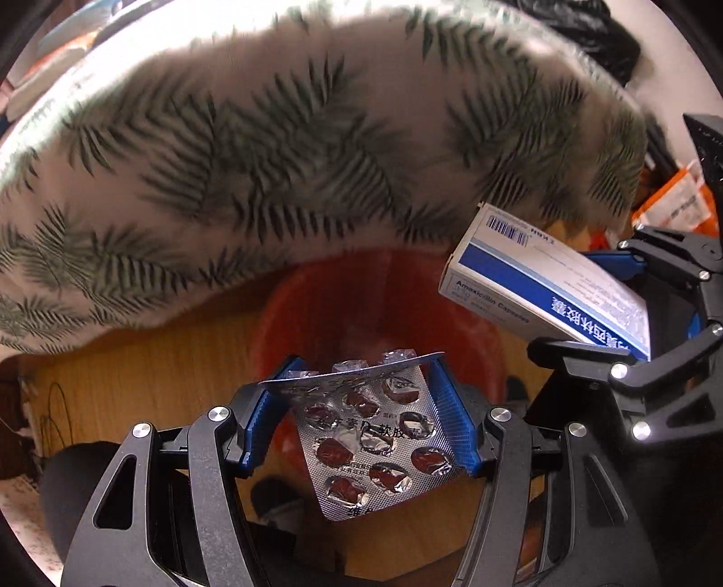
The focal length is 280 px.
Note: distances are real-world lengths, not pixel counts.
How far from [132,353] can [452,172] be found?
0.778 metres

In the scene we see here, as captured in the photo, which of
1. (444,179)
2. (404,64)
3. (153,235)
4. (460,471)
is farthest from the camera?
(444,179)

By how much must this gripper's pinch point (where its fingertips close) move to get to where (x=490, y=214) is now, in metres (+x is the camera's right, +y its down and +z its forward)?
(0.073, -0.079, 0.007)

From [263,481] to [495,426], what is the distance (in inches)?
22.98

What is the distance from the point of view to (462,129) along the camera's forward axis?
6.41 inches

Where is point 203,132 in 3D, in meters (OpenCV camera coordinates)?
(-0.086, -0.090, 0.117)

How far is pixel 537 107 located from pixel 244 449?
10.47 inches

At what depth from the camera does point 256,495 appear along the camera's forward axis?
0.444 m

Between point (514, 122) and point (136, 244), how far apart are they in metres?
0.305

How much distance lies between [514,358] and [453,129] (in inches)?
24.23

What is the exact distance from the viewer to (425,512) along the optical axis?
46.8cm

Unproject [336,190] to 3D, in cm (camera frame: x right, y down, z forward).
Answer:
(-1.7, -7.9, 20.1)

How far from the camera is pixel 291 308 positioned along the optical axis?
0.335 m

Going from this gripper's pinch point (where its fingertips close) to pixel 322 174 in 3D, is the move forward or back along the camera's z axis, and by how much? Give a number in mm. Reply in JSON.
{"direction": "forward", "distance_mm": 51}

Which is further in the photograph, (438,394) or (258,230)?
(258,230)

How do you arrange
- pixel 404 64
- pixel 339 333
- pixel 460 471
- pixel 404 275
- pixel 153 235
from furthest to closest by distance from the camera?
pixel 339 333 → pixel 404 275 → pixel 153 235 → pixel 404 64 → pixel 460 471

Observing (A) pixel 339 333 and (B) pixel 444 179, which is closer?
(B) pixel 444 179

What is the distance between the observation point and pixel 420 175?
20.6 cm

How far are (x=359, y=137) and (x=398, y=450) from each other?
174mm

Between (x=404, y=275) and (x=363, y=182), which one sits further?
(x=404, y=275)

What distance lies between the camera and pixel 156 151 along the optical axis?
0.112 m

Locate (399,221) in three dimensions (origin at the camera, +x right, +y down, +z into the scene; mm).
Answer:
(39, -72, 266)

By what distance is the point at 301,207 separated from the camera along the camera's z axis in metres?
0.212

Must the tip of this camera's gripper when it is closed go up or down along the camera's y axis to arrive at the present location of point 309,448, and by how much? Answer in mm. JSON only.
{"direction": "down", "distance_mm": 22}

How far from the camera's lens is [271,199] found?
0.634ft

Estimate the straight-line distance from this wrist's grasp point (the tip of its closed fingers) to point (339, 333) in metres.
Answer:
0.361

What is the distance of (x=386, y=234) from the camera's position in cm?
28.5
